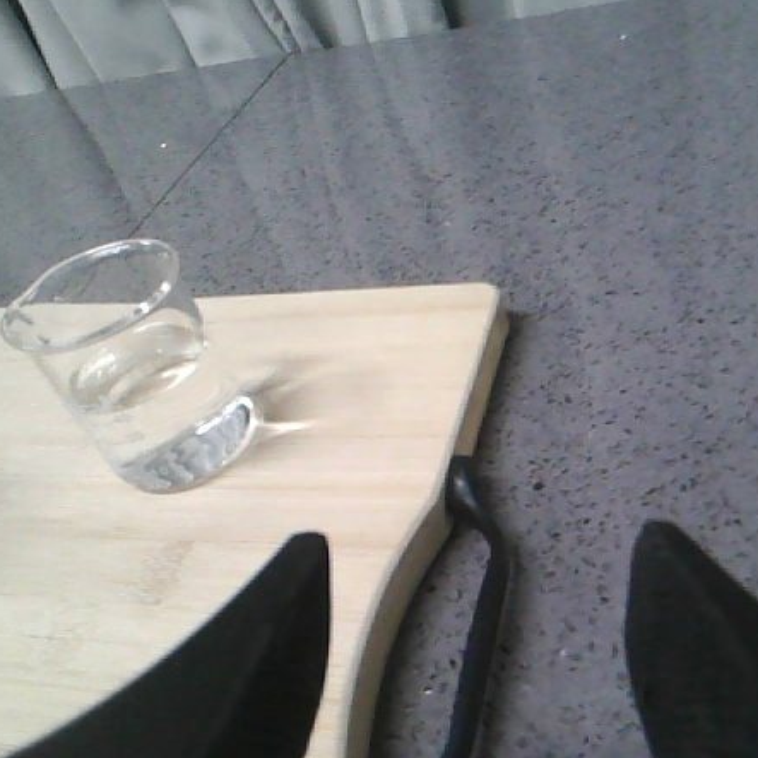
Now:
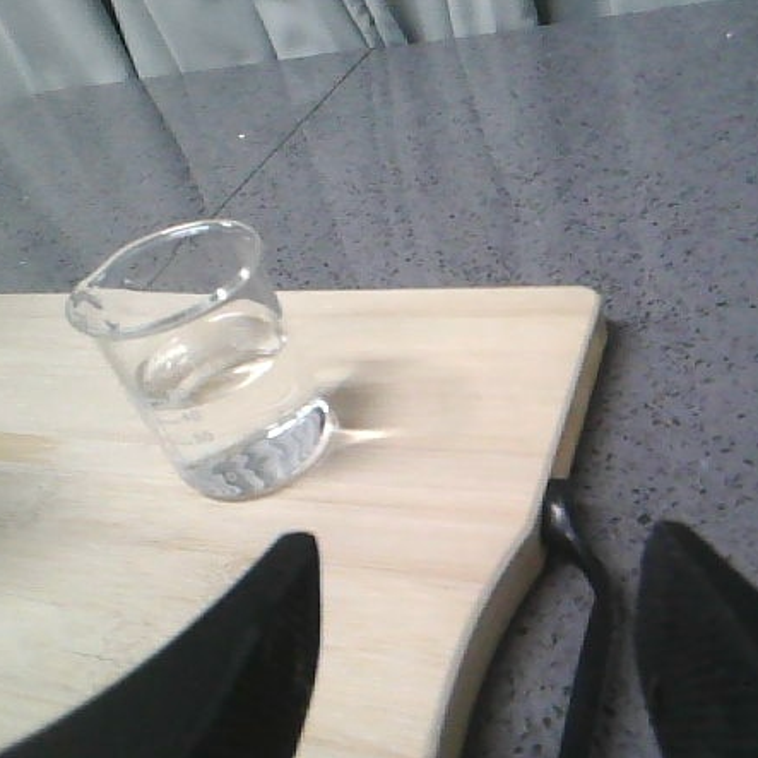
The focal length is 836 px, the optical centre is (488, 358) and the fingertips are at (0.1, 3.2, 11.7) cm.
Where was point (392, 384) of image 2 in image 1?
[311, 379]
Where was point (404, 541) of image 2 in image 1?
[323, 518]
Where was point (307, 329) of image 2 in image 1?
[228, 333]
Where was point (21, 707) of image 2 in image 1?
out of view
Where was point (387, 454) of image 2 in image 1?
[307, 442]
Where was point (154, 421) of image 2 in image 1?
[88, 425]
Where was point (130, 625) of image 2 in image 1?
[76, 608]
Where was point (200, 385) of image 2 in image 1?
[130, 389]
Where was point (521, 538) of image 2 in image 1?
[426, 509]
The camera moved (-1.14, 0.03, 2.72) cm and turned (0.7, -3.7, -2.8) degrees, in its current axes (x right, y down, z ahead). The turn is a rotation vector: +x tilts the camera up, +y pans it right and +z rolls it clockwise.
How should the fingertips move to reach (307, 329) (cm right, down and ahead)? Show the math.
In image 1: (228, 333)
Lens distortion: small, but the shift is too small to rely on once the turn is undone
Depth ≈ 28.5 cm
Right of the camera = (x − centre x) × depth / focal length = (307 − 488) × 28.5 / 836 = -6.2 cm
Down from the camera = (y − centre y) × depth / focal length = (329 − 358) × 28.5 / 836 = -1.0 cm
From the fingertips = (right, down, depth) − fingertips = (-6.2, -1.0, 28.5) − (0.1, 3.2, 11.7) = (-6.3, -4.2, 16.8) cm
If I closed now, would that point be between the fingertips? no
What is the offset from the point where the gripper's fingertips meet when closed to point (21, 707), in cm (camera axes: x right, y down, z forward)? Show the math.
In image 1: out of view, so can't triangulate
Depth ≈ 18.6 cm
Right of the camera = (x − centre x) × depth / focal length = (21 − 488) × 18.6 / 836 = -10.4 cm
Down from the camera = (y − centre y) × depth / focal length = (707 − 358) × 18.6 / 836 = 7.8 cm
From the fingertips = (right, down, depth) − fingertips = (-10.4, 7.8, 18.6) − (0.1, 3.2, 11.7) = (-10.5, 4.6, 6.9) cm
If I closed now, would that point be between the fingertips? no
